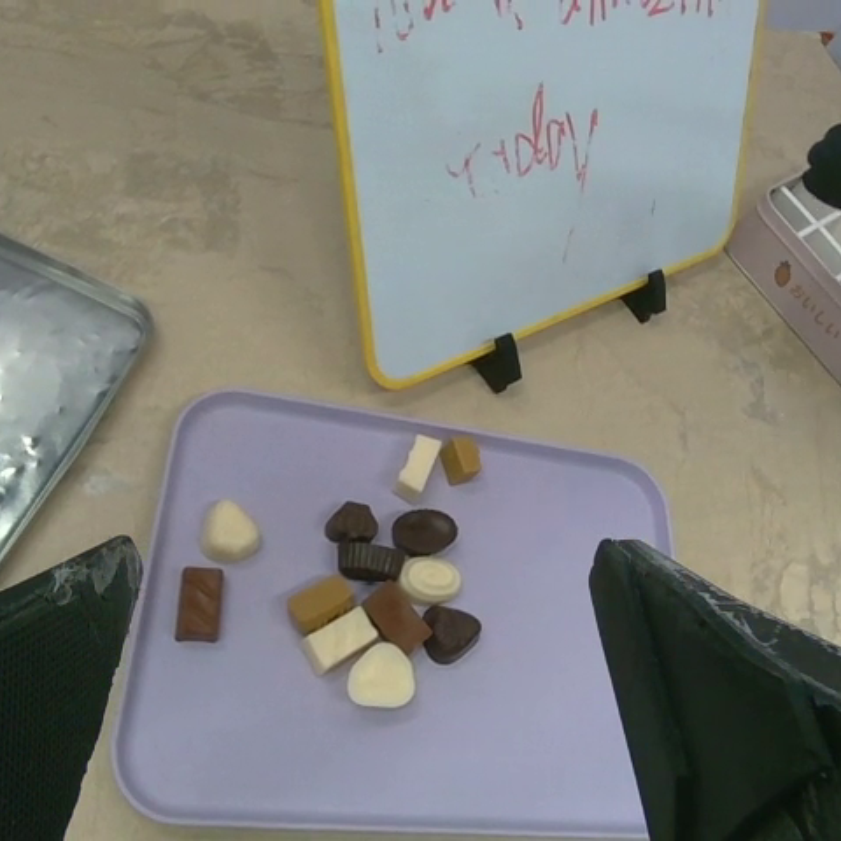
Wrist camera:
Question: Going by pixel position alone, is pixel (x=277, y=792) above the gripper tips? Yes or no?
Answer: No.

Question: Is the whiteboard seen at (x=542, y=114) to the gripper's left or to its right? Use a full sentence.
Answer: Relative to the gripper, the whiteboard seen at (x=542, y=114) is on the right.

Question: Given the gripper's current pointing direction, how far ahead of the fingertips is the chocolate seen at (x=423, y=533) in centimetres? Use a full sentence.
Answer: In the pointing direction, the distance still to close between the jaws and the chocolate seen at (x=423, y=533) is 15.5 cm.

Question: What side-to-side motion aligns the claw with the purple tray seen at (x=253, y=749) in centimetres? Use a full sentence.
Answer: Taken left-right from the claw, the purple tray seen at (x=253, y=749) is located 7.2 cm to the left.

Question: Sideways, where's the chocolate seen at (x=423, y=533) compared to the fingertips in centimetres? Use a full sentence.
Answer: The left/right gap between the gripper fingers and the chocolate seen at (x=423, y=533) measures 0.9 cm to the right.

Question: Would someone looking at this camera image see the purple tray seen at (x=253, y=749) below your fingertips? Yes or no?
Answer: Yes.

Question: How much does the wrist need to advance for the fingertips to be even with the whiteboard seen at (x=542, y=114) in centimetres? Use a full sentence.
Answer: To be level with the whiteboard seen at (x=542, y=114), the gripper must still advance 34.2 cm.

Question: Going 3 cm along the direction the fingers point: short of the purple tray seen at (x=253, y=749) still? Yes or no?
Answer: yes

